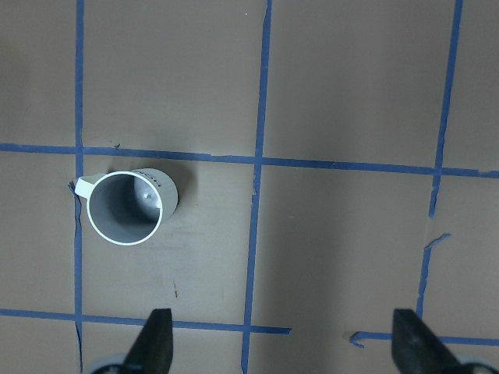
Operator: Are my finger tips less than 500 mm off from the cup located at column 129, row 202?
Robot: yes
